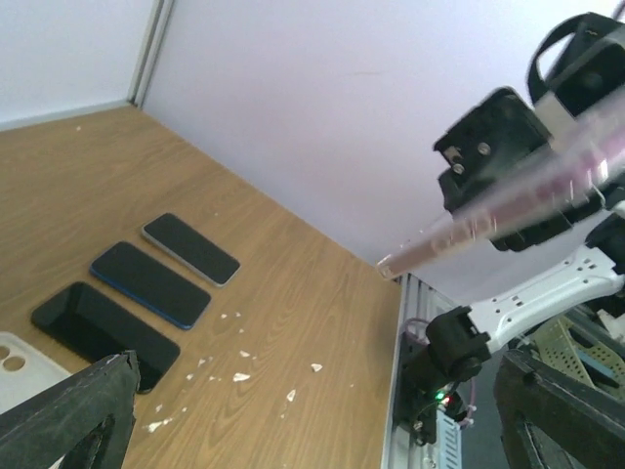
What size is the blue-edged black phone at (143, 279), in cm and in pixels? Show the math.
Physical size ≈ 14.5 cm
Edges: (103, 254), (200, 314)
Size in the image = √((200 - 103)² + (314 - 254)²) = 114 px
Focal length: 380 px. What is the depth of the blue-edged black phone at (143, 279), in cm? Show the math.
Depth = focal length × physical size / size in the image = 380 × 14.5 / 114 = 48.3 cm
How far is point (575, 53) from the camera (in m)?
0.26
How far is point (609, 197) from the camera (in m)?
0.32
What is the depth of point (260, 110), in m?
0.81
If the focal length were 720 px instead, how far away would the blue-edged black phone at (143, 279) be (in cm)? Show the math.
Depth = focal length × physical size / size in the image = 720 × 14.5 / 114 = 91.6 cm
